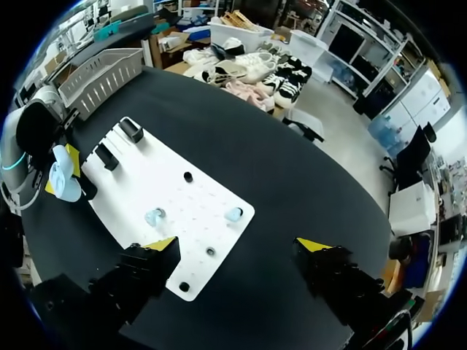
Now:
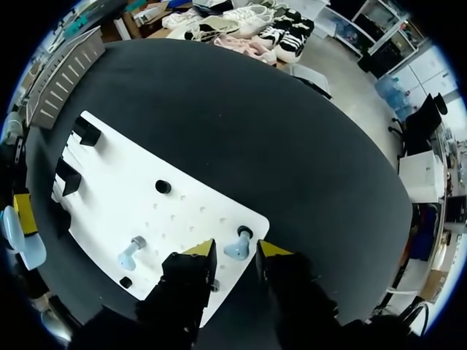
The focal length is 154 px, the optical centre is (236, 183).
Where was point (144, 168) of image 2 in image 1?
[173, 164]
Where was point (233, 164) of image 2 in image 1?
[234, 171]
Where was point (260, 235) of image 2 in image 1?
[248, 217]
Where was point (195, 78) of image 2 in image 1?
[215, 114]
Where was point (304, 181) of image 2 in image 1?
[282, 188]
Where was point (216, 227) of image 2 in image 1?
[219, 208]
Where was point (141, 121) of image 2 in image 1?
[174, 134]
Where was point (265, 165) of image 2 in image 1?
[255, 174]
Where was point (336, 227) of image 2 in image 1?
[308, 224]
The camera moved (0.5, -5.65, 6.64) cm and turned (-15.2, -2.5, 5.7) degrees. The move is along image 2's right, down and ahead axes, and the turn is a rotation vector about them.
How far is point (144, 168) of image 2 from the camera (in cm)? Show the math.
Same point in image 1: (173, 164)
Lens distortion: too large to triangulate
Depth by eye ~ 12.6 cm
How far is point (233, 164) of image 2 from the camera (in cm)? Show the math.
Same point in image 1: (234, 171)
Lens distortion: small
With the camera's turn undone = (234, 171) rotated by (15.2, 2.5, -5.7) degrees = (237, 128)
Shift in y = 128 - 164 = -36 px
Pixels from centre = 128 - 183 = -55 px
Depth = (focal length * move down - pixels from centre * move ahead) / shift = (154 * (-5.65) - (-55) * 6.64) / (-36) = (-870.1 - (-365.2)) / (-36) = -504.9 / (-36) = 14.0 cm
